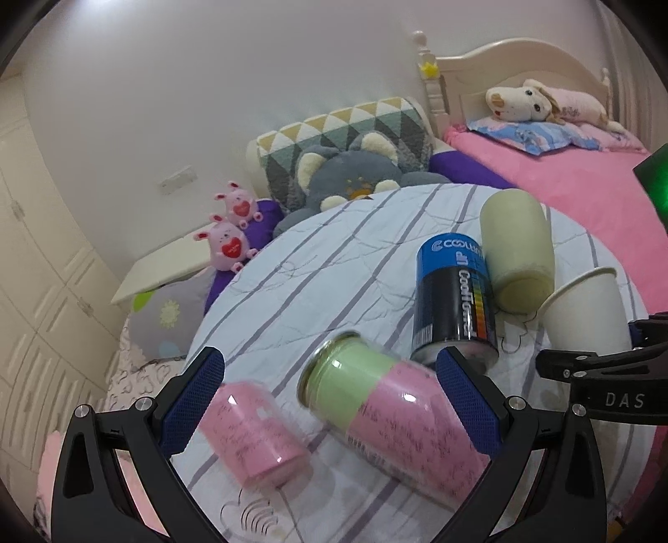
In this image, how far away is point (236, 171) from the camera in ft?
3.601

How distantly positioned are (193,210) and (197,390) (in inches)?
53.55

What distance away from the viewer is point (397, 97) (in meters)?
0.869

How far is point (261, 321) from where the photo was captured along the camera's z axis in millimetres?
279

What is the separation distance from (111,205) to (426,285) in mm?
1679

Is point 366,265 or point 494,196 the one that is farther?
point 366,265

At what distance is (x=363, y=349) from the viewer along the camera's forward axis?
5.98 inches

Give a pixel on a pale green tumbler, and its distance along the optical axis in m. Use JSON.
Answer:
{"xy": [518, 250], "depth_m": 0.164}

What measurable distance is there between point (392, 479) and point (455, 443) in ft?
0.235

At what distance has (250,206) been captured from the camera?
2.677 ft

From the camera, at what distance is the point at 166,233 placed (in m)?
1.271

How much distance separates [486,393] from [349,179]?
2.651 ft

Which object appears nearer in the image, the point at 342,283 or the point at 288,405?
the point at 288,405

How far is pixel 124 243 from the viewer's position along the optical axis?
1.263 meters

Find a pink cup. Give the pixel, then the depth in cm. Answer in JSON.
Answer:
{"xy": [250, 430], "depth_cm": 13.4}

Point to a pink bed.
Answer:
[575, 183]

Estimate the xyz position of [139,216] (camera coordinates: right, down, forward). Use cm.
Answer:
(-109.2, -33.2, 117.2)

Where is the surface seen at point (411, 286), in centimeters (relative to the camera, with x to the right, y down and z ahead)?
(8.4, 1.2, 25.2)

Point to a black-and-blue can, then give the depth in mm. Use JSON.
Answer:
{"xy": [454, 301], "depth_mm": 156}

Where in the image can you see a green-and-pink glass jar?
(388, 413)

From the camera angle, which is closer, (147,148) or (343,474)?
(343,474)

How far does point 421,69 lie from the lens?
2.541ft
